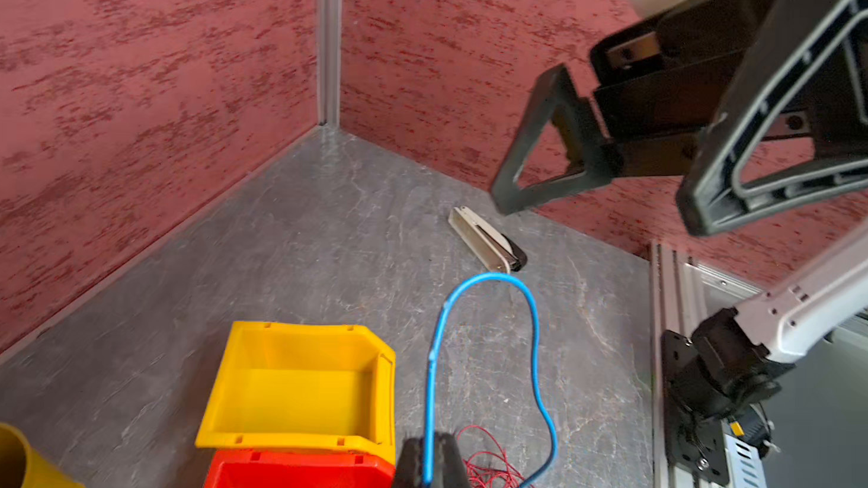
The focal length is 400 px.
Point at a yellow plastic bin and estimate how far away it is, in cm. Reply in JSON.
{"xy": [305, 381], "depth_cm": 47.5}
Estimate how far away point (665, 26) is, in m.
0.162
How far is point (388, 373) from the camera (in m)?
0.468
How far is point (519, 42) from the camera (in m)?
0.687
